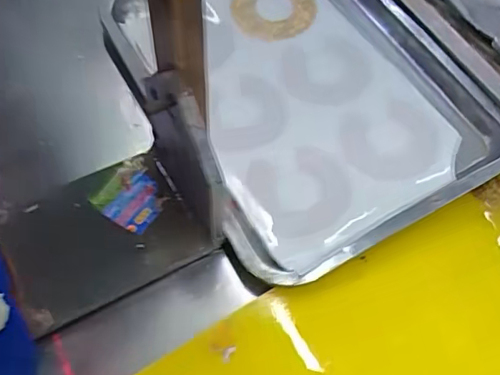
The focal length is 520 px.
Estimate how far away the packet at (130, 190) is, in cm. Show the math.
Edges: (146, 155), (99, 212)
True size ≈ 5.5 cm
Size in the image = √((146 − 99)² + (212 − 155)²) = 74 px
Depth = focal length × true size ÷ size in the image = 520 × 5.5 ÷ 74 = 38.6 cm
